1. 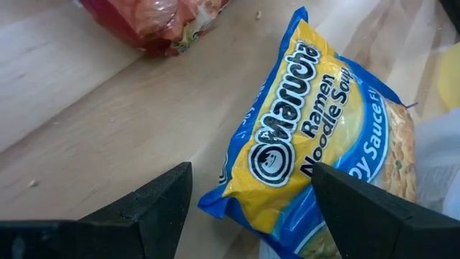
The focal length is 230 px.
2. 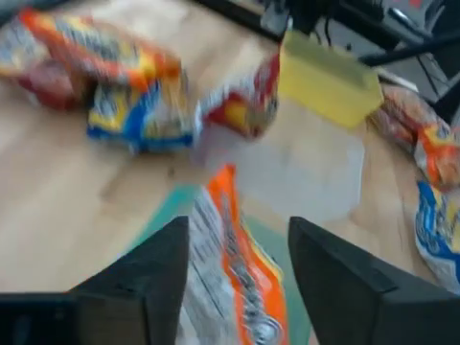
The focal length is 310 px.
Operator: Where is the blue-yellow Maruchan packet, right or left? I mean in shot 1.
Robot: right
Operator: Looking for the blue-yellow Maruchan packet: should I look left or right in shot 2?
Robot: right
